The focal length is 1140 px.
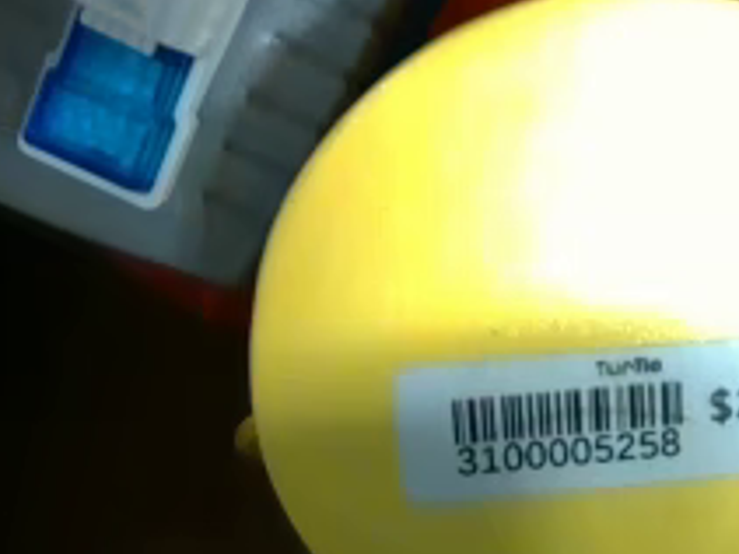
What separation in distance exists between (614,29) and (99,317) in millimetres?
101

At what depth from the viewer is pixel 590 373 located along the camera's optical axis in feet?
0.25

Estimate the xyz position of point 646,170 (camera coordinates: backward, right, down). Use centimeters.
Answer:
(-7.7, 1.9, -0.7)

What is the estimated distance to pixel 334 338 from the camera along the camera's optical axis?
80 mm

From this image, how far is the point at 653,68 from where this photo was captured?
0.250 feet

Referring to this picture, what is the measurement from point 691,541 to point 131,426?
10.0cm

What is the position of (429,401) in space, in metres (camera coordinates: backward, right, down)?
(-0.079, 0.004, 0.009)

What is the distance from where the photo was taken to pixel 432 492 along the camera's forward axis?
0.259 ft

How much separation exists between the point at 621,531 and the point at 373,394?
0.065 feet

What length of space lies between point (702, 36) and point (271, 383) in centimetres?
3.8

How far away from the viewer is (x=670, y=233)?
0.251 feet

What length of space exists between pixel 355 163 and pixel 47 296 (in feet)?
0.30

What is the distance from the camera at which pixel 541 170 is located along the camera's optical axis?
78 mm

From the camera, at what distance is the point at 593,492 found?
0.08 meters

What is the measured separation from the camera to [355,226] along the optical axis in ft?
0.26

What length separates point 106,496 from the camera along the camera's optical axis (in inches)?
6.42

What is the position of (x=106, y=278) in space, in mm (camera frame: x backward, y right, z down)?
(-160, -33, 0)
